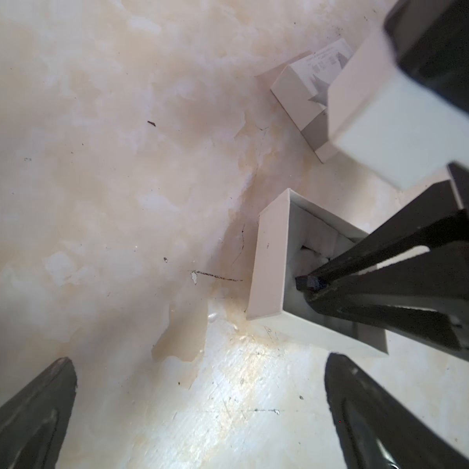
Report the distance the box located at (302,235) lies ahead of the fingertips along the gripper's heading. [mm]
84
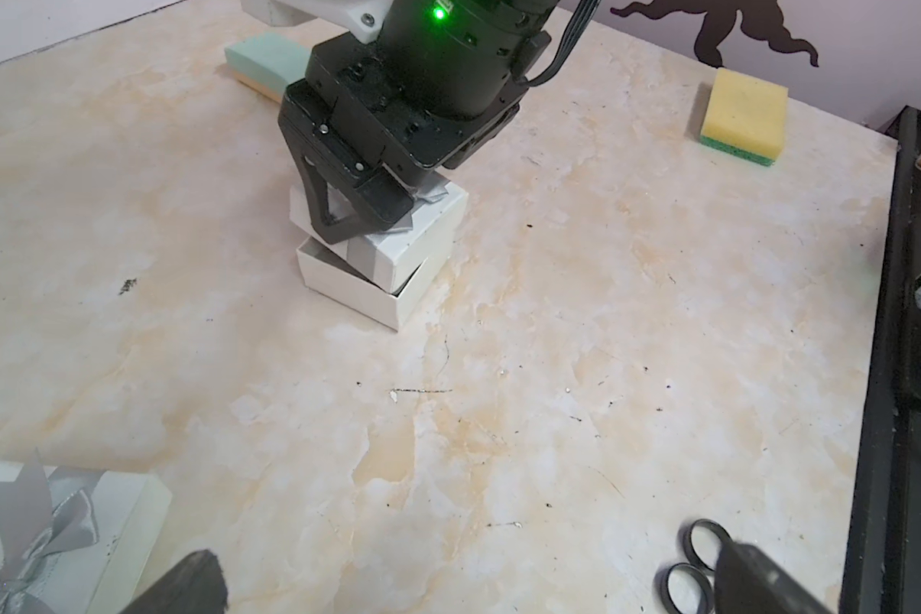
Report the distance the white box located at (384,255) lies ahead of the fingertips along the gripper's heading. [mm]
189
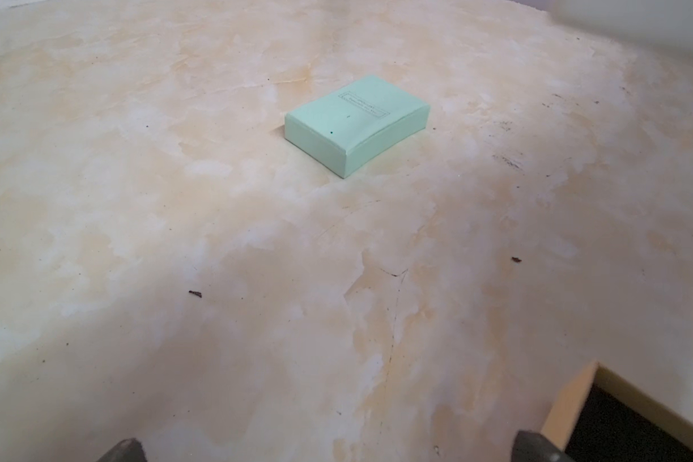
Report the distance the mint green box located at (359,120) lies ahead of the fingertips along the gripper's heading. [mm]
170
